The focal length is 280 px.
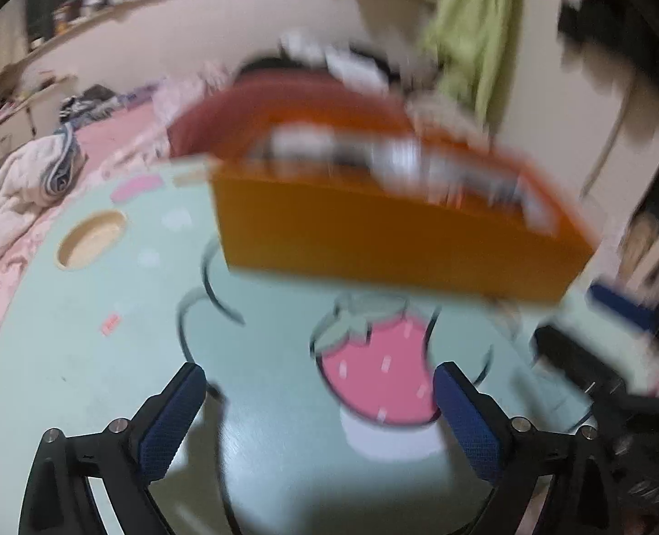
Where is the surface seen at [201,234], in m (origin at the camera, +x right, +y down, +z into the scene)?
(-0.092, -0.025, 0.188)

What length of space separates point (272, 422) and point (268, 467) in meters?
0.021

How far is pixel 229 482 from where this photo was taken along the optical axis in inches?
3.35

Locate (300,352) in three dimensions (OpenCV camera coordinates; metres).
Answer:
(-0.014, 0.042, 0.134)

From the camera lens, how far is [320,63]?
0.841 m

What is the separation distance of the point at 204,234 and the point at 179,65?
1.327 meters

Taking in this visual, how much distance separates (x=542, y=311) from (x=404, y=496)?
0.166 m

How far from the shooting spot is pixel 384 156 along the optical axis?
0.181 metres

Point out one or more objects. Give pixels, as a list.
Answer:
- mint-green table (69, 376)

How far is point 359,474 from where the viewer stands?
3.69 inches

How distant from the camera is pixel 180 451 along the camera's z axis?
90 millimetres

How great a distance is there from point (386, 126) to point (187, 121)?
10.55 inches

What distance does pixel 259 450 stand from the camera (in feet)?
0.320

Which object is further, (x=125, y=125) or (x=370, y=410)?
(x=125, y=125)

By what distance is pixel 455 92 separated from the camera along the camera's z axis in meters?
0.810

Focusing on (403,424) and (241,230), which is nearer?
(403,424)

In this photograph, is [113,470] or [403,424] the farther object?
[403,424]

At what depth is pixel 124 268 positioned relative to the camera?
0.160 meters
